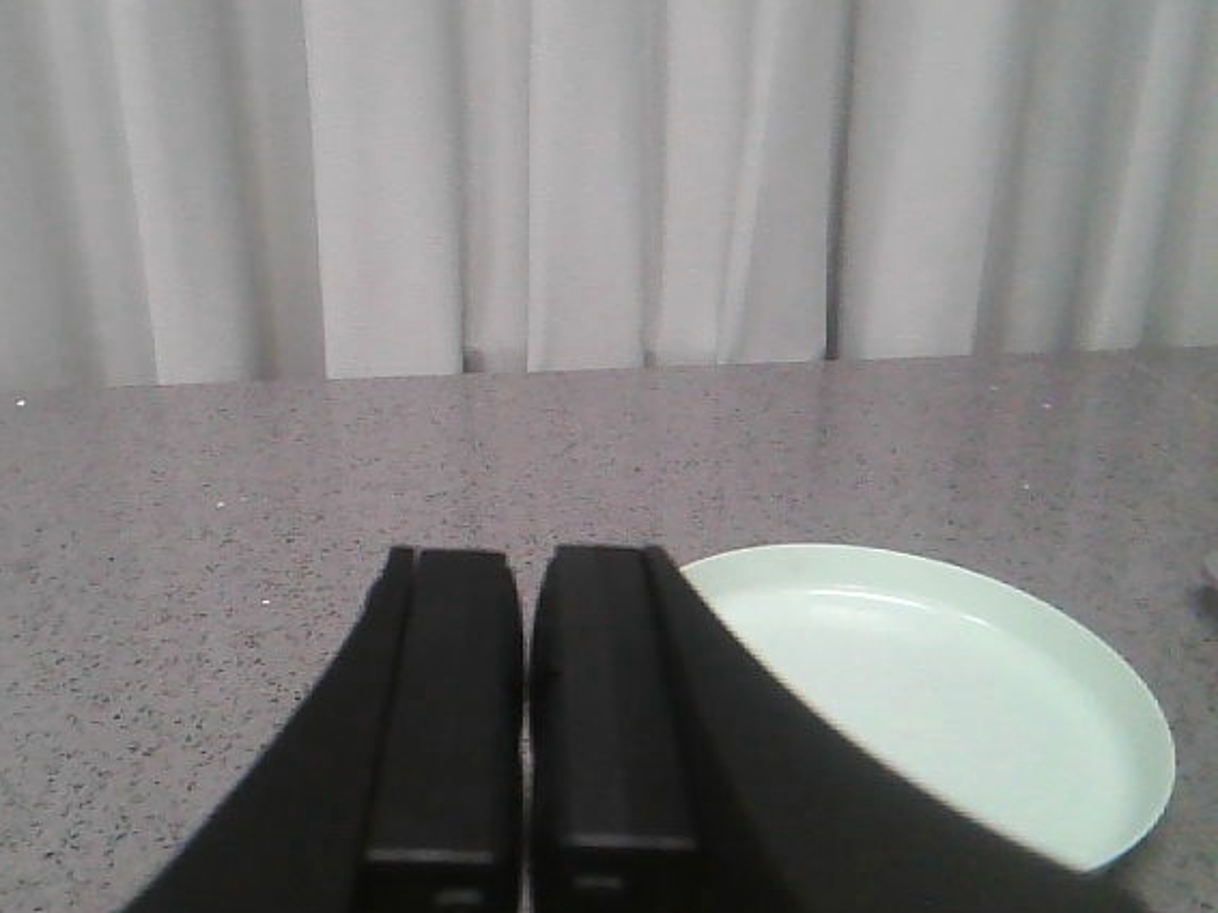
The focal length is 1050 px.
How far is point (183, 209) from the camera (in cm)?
70.3
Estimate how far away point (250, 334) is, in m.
0.749
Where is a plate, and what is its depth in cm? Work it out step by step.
Pixel: (956, 677)
Endpoints: (751, 549), (1163, 807)
Size in pixels = sqrt((1163 - 751)^2 + (807 - 549)^2) = 486 px
Physical size: about 17.7 cm
Distance from the camera = focal length * physical size / size in pixels = 1050 * 17.7 / 486 = 38.2 cm
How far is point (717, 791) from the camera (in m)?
0.073
